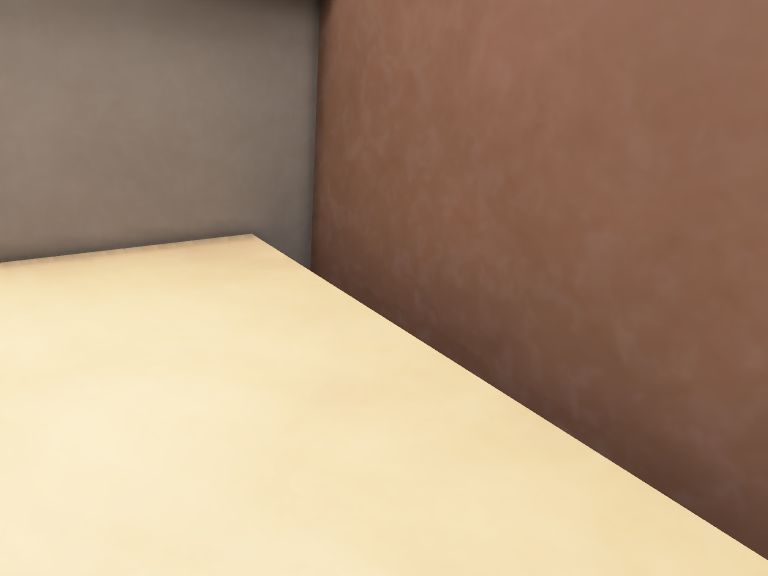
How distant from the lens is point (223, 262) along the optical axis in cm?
110.6

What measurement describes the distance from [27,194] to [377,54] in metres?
0.653

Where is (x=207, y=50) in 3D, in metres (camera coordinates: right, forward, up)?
(-0.327, 1.102, 0.440)

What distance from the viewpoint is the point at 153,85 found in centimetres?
106.7

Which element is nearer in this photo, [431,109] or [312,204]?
[431,109]

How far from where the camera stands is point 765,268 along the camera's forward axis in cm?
62.1

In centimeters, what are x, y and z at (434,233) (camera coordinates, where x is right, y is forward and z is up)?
(8.8, 103.2, 9.5)

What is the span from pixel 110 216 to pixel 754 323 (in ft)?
3.377

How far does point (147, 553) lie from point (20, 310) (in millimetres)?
538

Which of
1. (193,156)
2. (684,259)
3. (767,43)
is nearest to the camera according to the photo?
(767,43)

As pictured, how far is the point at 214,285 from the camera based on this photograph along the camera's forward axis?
999 millimetres

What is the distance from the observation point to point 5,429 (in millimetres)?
604

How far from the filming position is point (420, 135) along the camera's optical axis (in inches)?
40.18

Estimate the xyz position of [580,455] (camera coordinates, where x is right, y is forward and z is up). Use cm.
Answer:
(21.2, 64.0, -18.0)

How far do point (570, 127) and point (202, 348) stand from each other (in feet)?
1.865

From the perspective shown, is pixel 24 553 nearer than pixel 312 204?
Yes

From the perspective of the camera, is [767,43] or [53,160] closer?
[767,43]

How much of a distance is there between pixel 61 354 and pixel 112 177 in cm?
44.3

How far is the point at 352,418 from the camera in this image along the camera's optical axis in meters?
0.670

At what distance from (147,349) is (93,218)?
42.8cm

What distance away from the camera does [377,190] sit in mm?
1146

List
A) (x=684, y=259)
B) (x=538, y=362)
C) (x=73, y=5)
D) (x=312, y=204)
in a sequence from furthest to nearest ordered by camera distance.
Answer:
(x=312, y=204)
(x=73, y=5)
(x=538, y=362)
(x=684, y=259)

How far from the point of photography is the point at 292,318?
903mm
